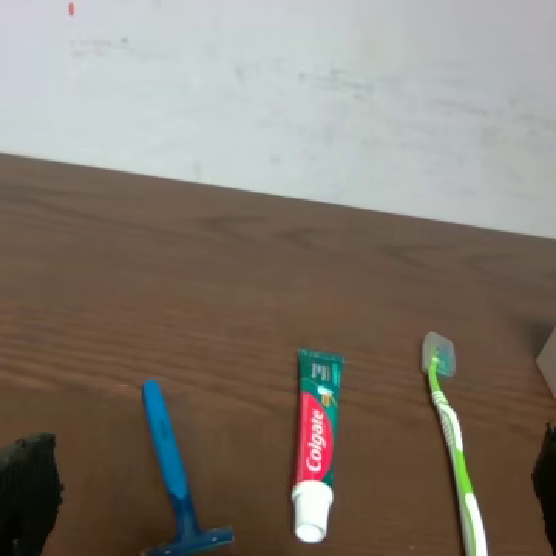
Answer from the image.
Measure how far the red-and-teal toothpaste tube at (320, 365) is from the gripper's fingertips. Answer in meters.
Approx. 0.259 m.

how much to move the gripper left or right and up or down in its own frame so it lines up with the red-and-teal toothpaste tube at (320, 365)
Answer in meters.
Right: 0.023 m / down: 0.137 m.

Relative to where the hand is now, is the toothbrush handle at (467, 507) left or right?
Right.

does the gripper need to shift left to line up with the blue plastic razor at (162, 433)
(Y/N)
Y.

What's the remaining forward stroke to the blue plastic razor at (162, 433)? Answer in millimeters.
Approx. 143 mm.

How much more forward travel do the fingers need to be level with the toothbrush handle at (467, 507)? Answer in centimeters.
Approx. 12.2 cm.

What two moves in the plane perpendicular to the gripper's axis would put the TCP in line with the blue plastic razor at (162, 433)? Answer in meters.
Left: 0.070 m / down: 0.129 m.

